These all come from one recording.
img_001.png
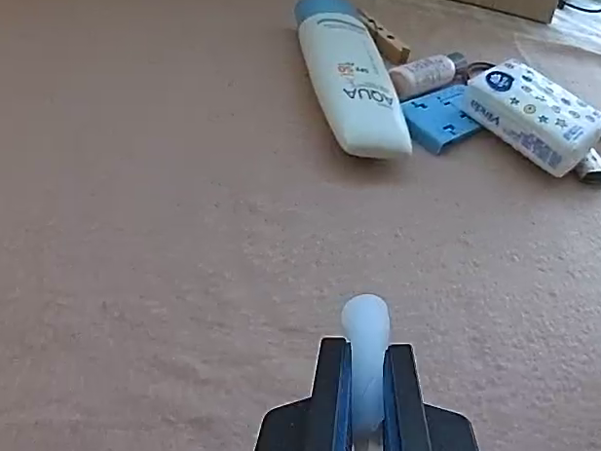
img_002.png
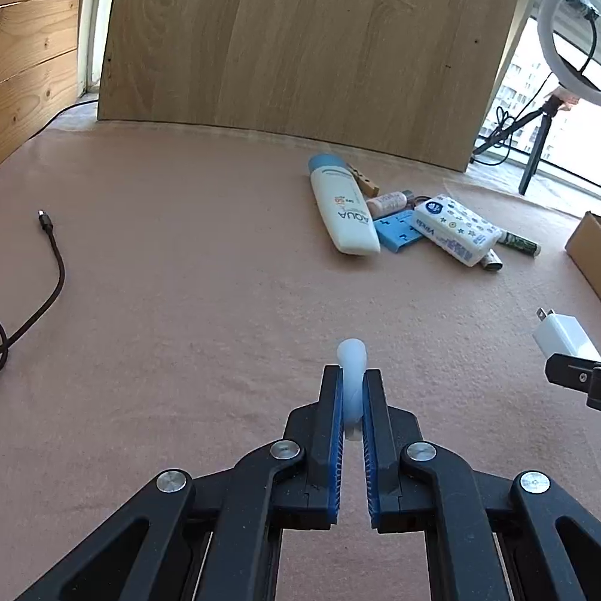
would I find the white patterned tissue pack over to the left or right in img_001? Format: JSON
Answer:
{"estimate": "right"}
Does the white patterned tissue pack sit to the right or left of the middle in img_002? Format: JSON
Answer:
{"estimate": "right"}
